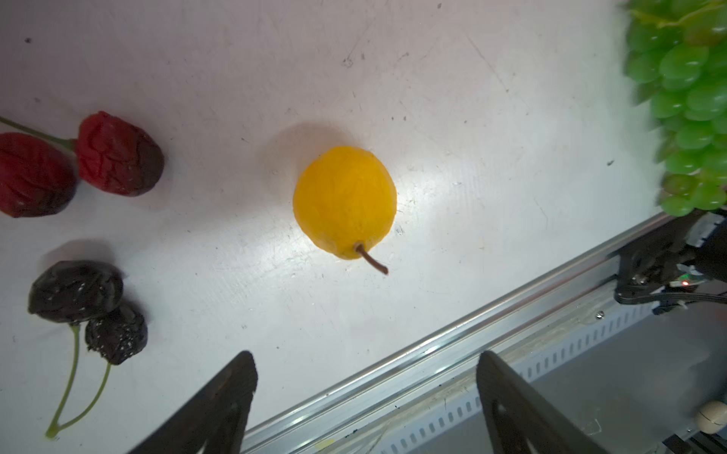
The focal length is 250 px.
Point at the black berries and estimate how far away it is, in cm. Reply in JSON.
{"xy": [76, 290], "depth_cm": 11.9}
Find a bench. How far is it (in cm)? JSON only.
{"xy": [452, 118], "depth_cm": 16.1}
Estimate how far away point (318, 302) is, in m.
0.182
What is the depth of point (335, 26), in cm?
12.9
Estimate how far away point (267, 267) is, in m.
0.163
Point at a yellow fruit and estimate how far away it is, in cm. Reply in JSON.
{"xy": [345, 202], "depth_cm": 10.8}
